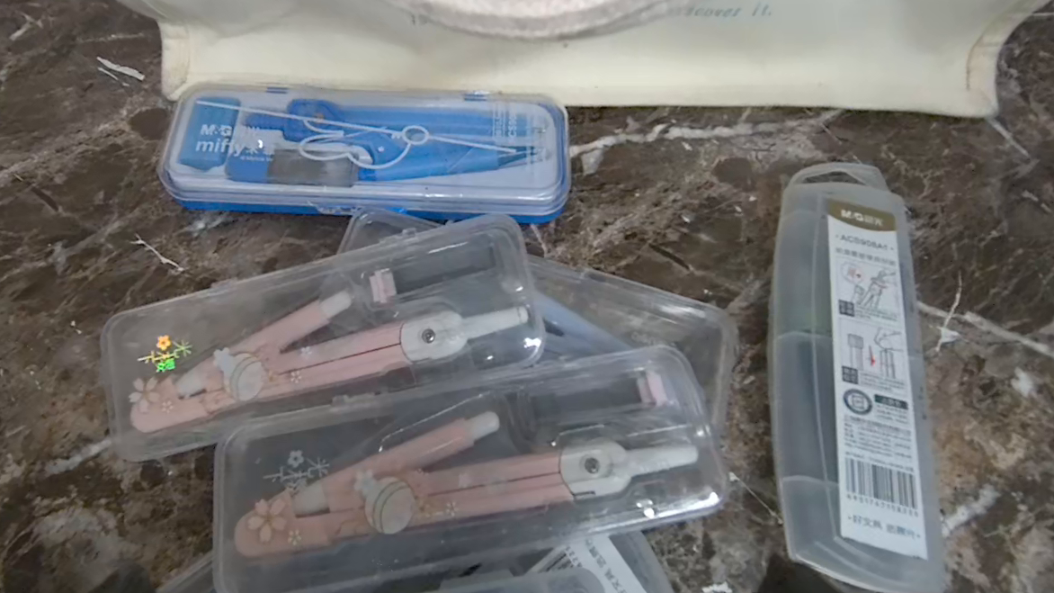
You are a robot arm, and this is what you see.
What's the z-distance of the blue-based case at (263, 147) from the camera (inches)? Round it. Approx. 9 in.
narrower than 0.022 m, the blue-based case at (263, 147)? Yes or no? No.
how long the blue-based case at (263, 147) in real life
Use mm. Approx. 156 mm.
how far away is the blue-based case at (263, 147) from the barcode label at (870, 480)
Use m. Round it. Approx. 0.23 m.
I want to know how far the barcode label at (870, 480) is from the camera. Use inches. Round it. Approx. 7 in.
